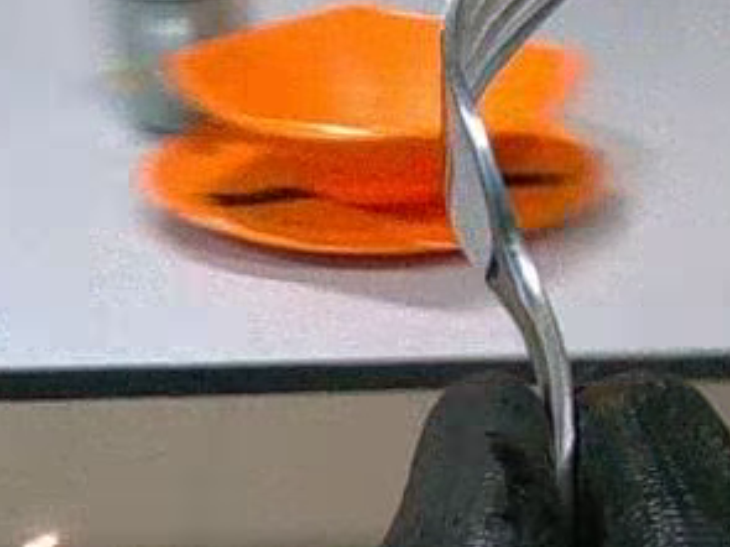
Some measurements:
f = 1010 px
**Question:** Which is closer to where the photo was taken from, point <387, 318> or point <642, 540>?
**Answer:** point <642, 540>

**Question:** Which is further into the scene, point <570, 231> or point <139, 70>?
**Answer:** point <139, 70>

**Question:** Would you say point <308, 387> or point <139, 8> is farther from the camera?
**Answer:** point <139, 8>

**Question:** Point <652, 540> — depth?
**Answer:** 6.6 cm

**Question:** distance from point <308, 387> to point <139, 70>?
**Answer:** 25.2 cm

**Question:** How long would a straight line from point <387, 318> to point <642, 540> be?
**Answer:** 33.1 cm

